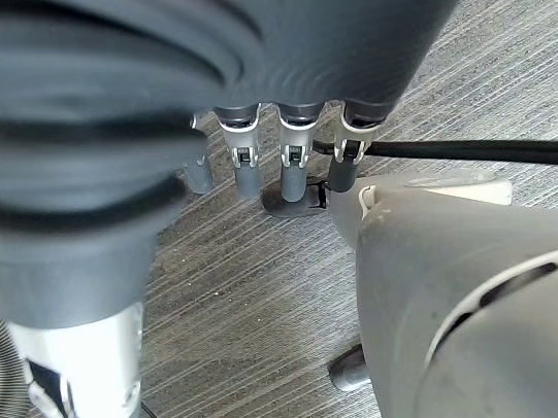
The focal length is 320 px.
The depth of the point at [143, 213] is 6.0 centimetres.
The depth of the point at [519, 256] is 11.4 centimetres.
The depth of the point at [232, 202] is 56.6 centimetres.
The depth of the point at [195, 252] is 56.9 centimetres.
